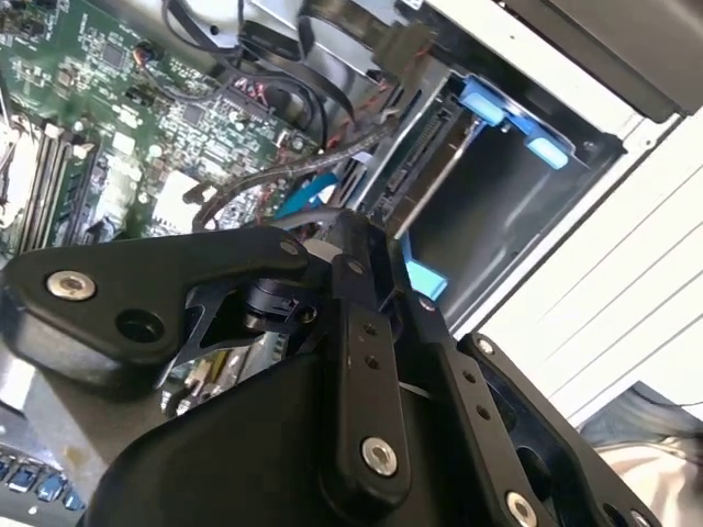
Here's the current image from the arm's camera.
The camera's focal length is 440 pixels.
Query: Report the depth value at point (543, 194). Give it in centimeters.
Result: ~19.2 centimeters
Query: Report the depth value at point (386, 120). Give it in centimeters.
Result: ~19.7 centimeters
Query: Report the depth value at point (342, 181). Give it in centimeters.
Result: ~24.9 centimeters
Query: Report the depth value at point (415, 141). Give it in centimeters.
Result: ~17.4 centimeters
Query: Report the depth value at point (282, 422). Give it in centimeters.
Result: ~7.4 centimeters
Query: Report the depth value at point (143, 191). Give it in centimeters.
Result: ~32.8 centimeters
